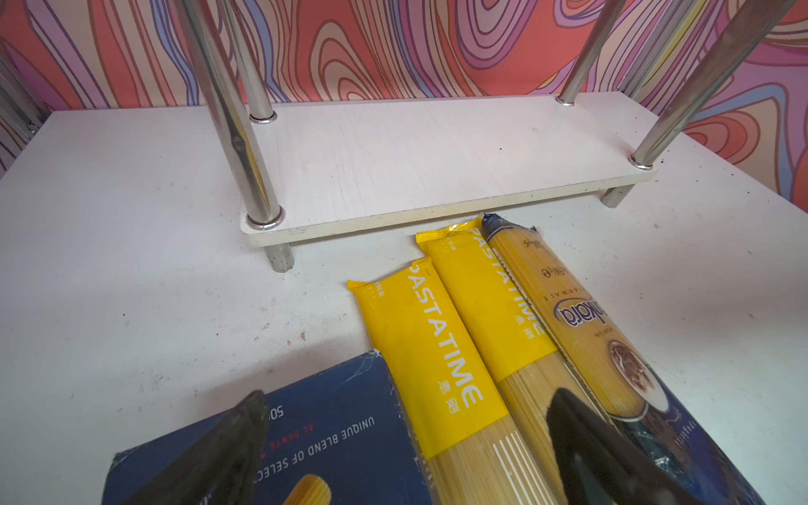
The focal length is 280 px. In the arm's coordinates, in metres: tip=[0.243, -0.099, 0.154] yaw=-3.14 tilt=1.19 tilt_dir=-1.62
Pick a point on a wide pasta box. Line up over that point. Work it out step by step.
Wide pasta box: at (338, 442)
Spot straight below the gripper: (387, 450)
Error right in the image ≈ -0.026 m
Error up in the image ≈ 0.002 m
Image right, in the arm's axes = (cos(yaw), sin(yaw)) = (cos(-3.14), sin(-3.14)) = (-1.000, -0.002)
Image up, in the arm's axes = (-sin(yaw), cos(yaw)) = (0.002, -1.000)
Move = error right × image right + error up × image up = -0.026 × (-1.000, -0.002) + 0.002 × (0.002, -1.000) = (0.026, -0.002) m
Target = tip + move = (0.243, -0.099) + (0.026, -0.002) = (0.269, -0.101) m
Distance to move = √(0.026² + (-0.002)²) = 0.026 m
Lined up already (within 0.02 m)? 0.026 ≥ 0.02, so no
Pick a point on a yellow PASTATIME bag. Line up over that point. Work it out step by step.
Yellow PASTATIME bag: at (450, 397)
Spot straight below the gripper: (387, 450)
Error right in the image ≈ 0.050 m
Error up in the image ≈ 0.037 m
Image right, in the arm's axes = (cos(yaw), sin(yaw)) = (cos(-3.14), sin(-3.14)) = (-1.000, -0.002)
Image up, in the arm's axes = (-sin(yaw), cos(yaw)) = (0.002, -1.000)
Move = error right × image right + error up × image up = 0.050 × (-1.000, -0.002) + 0.037 × (0.002, -1.000) = (-0.050, -0.037) m
Target = tip + move = (0.243, -0.099) + (-0.050, -0.037) = (0.193, -0.136) m
Distance to move = √((-0.050)² + (-0.037)²) = 0.062 m
Lined up already (within 0.02 m)? 0.062 ≥ 0.02, so no
